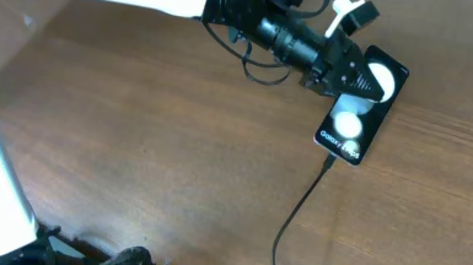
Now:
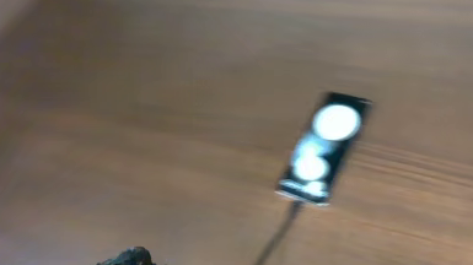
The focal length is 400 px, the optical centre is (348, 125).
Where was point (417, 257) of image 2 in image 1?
[446, 211]
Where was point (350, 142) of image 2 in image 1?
[393, 103]
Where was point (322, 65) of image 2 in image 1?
[372, 29]
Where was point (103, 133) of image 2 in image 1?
[168, 79]
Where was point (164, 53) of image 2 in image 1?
hidden
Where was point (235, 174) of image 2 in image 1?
[283, 124]
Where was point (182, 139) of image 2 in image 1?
[237, 89]
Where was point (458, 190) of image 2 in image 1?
out of view
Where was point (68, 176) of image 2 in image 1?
[137, 115]
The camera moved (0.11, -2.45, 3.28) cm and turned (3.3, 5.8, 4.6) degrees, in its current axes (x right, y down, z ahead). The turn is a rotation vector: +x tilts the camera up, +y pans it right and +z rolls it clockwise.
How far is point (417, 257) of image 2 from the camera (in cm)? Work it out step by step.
Same point in image 1: (446, 211)
Lens distortion: small
Without the rotation = (446, 211) rotated by (-3.3, -5.8, -4.6) degrees = (412, 227)
Shift in y = 227 - 257 = -30 px
Pixels from centre = 227 - 125 = 102 px
Depth = (focal length * move down - pixels from centre * move ahead) / shift = (400 * (-2.45) - 102 * 3.28) / (-30) = (-980 - 334.56) / (-30) = -1314.56 / (-30) = 43.8 cm
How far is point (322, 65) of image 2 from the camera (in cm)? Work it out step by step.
Same point in image 1: (372, 29)
Lens distortion: small
Without the rotation = (372, 29) rotated by (-3.3, -5.8, -4.6) degrees = (325, 53)
Shift in y = 53 - 65 = -12 px
Pixels from centre = 53 - 125 = -72 px
Depth = (focal length * move down - pixels from centre * move ahead) / shift = (400 * (-2.45) - (-72) * 3.28) / (-12) = (-980 - (-236.16)) / (-12) = -743.84 / (-12) = 62.0 cm
